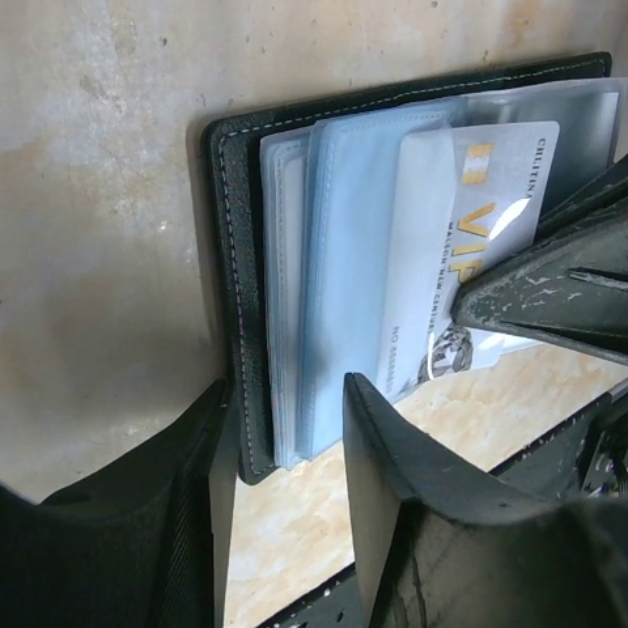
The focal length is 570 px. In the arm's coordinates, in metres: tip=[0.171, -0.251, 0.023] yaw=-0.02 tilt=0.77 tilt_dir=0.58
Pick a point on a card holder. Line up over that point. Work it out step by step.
Card holder: pixel (232, 134)
Going straight down, the gripper lands at: (284, 384)
Offset right in the image ≈ -0.011 m
Offset up in the image ≈ 0.065 m
Image right, in the arm's axes = (cos(yaw), sin(yaw)) = (cos(-0.02), sin(-0.02)) = (1.000, -0.020)
Image up, in the arm's axes = (-sin(yaw), cos(yaw)) = (0.020, 1.000)
Move = offset right × image right + offset up × image up = -0.011 × (1.000, -0.020) + 0.065 × (0.020, 1.000) = (-0.010, 0.065) m
Target = tip + move = (0.171, -0.251) + (-0.010, 0.065) = (0.161, -0.186) m
Distance to move = √((-0.010)² + 0.065²) = 0.066 m
Lined up before moving (within 0.02 m)? 0.066 ≥ 0.02, so no
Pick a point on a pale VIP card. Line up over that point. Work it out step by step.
Pale VIP card: pixel (466, 208)
Going straight down, the gripper lands at: (284, 384)
Offset right in the image ≈ 0.062 m
Offset up in the image ≈ 0.038 m
Image right, in the arm's axes = (cos(yaw), sin(yaw)) = (cos(-0.02), sin(-0.02)) = (1.000, -0.020)
Image up, in the arm's axes = (-sin(yaw), cos(yaw)) = (0.020, 1.000)
Move = offset right × image right + offset up × image up = 0.062 × (1.000, -0.020) + 0.038 × (0.020, 1.000) = (0.063, 0.037) m
Target = tip + move = (0.171, -0.251) + (0.063, 0.037) = (0.234, -0.214) m
Distance to move = √(0.063² + 0.037²) = 0.073 m
Lined up before moving (within 0.02 m)? 0.073 ≥ 0.02, so no
